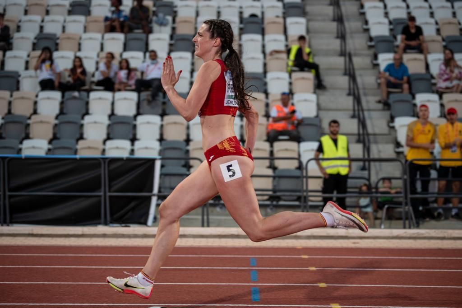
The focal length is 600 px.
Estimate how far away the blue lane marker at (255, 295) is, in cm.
547.3
